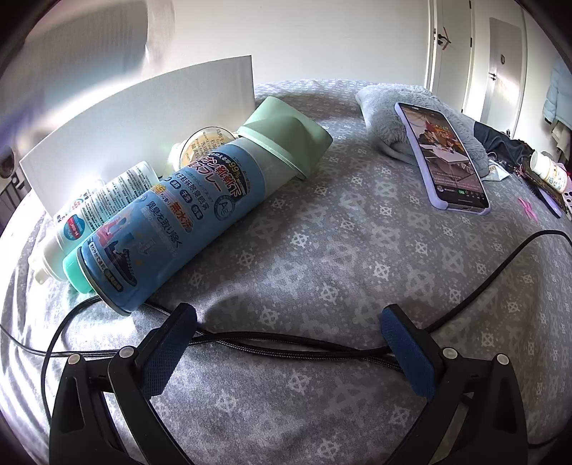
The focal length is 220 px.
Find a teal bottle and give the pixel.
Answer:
[73, 268]

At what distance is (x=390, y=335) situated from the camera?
0.10m

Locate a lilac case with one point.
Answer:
(443, 154)

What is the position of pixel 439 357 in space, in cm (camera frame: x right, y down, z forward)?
(5.6, 4.5, 6.0)

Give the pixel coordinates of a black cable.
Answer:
[286,343]

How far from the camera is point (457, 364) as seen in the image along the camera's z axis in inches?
2.09

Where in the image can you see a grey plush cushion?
(386, 107)

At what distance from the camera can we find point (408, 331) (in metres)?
0.08

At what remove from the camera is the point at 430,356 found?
6.1cm

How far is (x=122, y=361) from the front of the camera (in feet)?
0.17

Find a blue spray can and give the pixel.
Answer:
[186, 215]

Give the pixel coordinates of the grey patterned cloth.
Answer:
(340, 250)

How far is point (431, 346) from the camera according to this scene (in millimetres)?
67

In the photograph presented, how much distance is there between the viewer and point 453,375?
4.8cm

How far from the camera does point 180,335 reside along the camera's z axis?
0.09m
